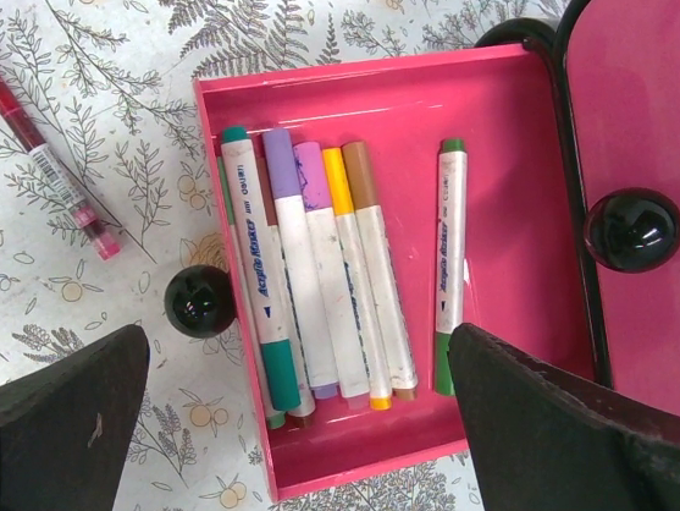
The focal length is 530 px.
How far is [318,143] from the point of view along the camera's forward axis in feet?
0.778

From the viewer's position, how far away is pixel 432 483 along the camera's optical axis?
33.6 centimetres

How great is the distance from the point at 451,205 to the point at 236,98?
11.0 centimetres

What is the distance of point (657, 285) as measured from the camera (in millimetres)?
202

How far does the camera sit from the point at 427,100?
0.257 meters

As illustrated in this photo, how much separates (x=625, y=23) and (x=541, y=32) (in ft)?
0.135

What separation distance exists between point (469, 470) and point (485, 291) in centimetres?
15.0

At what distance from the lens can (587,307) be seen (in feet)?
0.758

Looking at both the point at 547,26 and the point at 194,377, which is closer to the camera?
the point at 547,26

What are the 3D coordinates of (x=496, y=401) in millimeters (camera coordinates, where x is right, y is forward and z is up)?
(33, 115, -31)

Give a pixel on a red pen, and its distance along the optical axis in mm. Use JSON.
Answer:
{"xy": [16, 111], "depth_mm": 225}

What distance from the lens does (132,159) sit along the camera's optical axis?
0.839 ft

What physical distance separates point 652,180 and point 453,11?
0.217 metres

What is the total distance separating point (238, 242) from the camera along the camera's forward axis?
0.222m

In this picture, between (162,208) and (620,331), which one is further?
(162,208)

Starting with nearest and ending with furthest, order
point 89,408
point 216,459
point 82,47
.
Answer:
point 89,408 → point 82,47 → point 216,459

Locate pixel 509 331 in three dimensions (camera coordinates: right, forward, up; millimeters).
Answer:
(85, 272, -39)

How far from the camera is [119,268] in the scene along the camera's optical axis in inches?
9.84

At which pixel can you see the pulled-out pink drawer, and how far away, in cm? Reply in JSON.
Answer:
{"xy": [510, 105], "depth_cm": 26.4}
